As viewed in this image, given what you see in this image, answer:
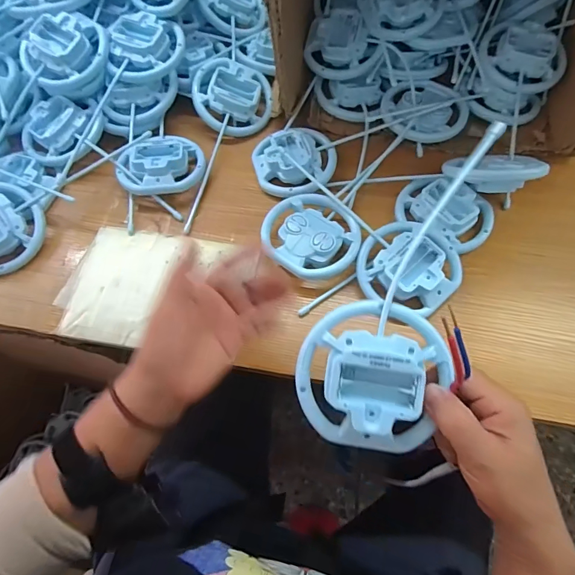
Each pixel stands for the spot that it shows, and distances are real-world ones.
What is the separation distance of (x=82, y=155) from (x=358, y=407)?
0.45m

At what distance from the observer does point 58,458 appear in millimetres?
301

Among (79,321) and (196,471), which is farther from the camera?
(196,471)

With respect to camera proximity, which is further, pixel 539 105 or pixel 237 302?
pixel 539 105

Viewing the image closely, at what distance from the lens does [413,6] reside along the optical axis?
0.47 m

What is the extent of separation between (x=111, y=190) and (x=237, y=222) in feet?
0.56

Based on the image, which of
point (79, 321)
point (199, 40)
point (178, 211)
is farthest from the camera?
point (199, 40)

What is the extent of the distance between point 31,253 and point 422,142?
48.5cm

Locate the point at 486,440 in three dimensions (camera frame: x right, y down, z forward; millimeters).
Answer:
(123, 94, 246)

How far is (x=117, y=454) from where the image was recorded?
0.29 metres

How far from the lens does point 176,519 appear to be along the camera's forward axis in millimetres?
312

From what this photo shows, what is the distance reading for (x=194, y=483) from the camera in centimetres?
47.6

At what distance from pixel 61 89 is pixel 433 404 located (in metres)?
0.55

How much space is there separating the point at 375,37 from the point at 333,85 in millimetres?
71

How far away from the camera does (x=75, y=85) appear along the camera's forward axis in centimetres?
49.1

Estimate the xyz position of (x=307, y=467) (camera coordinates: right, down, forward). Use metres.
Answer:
(0.053, 0.475, 1.049)

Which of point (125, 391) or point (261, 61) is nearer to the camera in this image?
point (125, 391)

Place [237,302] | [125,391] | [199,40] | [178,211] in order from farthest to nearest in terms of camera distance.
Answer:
1. [199,40]
2. [178,211]
3. [237,302]
4. [125,391]

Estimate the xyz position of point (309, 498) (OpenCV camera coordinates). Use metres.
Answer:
(0.057, 0.548, 1.030)

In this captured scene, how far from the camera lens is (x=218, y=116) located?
0.53 metres

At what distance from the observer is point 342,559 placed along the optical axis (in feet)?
1.39

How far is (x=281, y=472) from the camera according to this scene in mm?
1060

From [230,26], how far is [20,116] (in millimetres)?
304
